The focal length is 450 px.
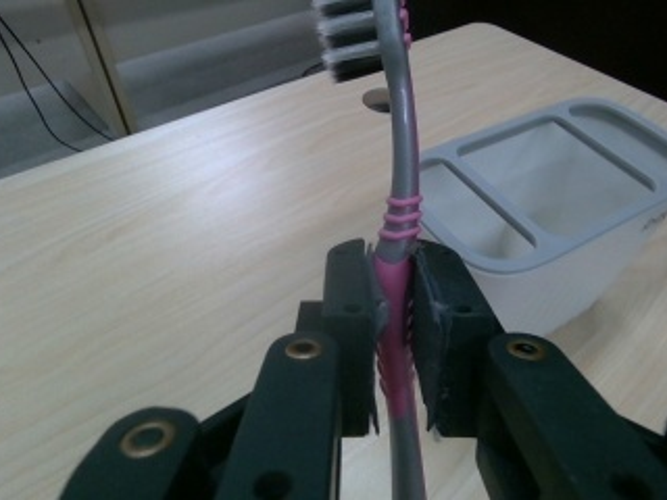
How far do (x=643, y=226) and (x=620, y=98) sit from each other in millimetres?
350

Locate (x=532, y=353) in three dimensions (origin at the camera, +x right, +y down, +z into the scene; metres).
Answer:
(0.032, 0.016, 0.071)

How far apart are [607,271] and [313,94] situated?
0.325m

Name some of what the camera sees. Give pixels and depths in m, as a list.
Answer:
- grey-white holder [572,196]: 0.282 m

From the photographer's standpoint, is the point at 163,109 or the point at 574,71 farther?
the point at 163,109

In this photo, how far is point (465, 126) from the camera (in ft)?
1.414

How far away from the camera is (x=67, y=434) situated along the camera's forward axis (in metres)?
0.233

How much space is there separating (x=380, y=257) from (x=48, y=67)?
1.441 m

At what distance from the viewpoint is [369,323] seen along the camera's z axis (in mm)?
77

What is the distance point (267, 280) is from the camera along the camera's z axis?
302 mm

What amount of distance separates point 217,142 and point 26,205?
0.153 meters

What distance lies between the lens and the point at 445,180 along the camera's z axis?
0.218 m

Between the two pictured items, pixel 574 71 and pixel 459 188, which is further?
pixel 574 71

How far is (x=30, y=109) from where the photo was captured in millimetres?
1382

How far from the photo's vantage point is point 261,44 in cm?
190.5

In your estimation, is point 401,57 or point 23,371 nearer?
point 401,57

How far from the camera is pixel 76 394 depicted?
247mm

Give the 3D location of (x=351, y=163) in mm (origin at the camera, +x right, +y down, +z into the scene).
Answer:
(15, -74, 386)
